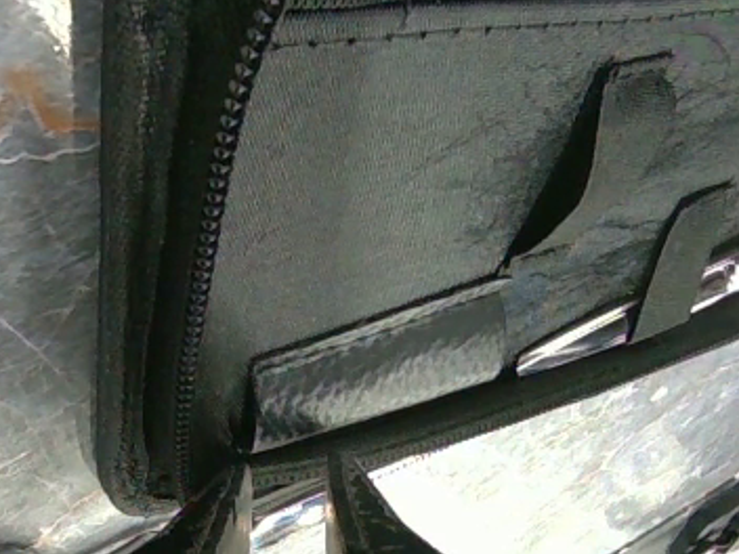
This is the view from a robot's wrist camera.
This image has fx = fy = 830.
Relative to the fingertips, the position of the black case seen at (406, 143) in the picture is higher.
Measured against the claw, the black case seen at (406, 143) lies right.
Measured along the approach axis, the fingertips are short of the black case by 0.016m.
